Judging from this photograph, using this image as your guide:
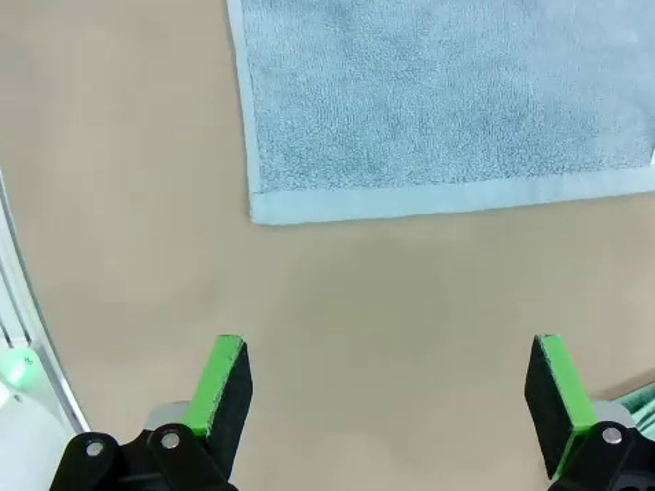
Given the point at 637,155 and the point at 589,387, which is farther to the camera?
the point at 589,387

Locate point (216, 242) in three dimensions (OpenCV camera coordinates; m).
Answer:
(-0.065, -0.002, 0.289)

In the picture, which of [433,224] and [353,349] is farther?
[353,349]

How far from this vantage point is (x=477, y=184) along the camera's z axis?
0.283 metres

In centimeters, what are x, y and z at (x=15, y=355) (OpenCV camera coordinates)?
(-34.2, 12.2, 46.3)

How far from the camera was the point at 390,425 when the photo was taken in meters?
0.349

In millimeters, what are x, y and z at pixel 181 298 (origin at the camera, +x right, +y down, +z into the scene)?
(-91, 33, 301)

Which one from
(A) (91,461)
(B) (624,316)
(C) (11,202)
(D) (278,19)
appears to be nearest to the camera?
(A) (91,461)

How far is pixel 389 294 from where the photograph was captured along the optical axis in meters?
0.308

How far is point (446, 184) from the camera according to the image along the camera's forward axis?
28.2 cm

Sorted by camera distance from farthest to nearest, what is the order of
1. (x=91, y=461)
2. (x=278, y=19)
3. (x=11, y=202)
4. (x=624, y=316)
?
(x=624, y=316)
(x=11, y=202)
(x=278, y=19)
(x=91, y=461)

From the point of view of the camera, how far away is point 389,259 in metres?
0.299

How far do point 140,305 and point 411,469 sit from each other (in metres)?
0.242

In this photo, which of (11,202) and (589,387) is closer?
(11,202)

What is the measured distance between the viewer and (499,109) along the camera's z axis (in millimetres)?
267

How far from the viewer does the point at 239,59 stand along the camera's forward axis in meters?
0.251

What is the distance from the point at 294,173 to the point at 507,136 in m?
0.125

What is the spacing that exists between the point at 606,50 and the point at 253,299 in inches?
10.53

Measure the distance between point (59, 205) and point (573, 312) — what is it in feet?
1.145

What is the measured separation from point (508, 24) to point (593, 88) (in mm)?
69

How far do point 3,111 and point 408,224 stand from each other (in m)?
0.258

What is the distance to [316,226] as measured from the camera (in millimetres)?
289

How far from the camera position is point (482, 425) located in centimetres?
35.7
